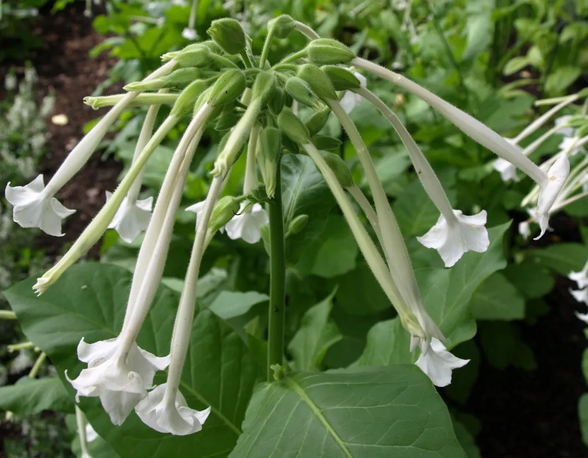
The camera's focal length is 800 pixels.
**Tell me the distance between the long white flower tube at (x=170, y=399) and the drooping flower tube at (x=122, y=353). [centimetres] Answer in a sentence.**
A straight line from the long white flower tube at (x=170, y=399) to the drooping flower tube at (x=122, y=353) would be 2.1 centimeters long.

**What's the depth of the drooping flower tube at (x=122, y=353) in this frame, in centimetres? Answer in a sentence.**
The drooping flower tube at (x=122, y=353) appears at a camera distance of 22.0 centimeters.

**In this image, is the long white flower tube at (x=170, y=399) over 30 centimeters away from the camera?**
Nope.

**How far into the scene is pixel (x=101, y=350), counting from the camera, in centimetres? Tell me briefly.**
The camera is separated from pixel (x=101, y=350) by 22.8 centimeters.

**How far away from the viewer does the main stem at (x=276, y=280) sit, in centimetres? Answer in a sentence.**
The main stem at (x=276, y=280) lies at roughly 28.7 centimeters from the camera.

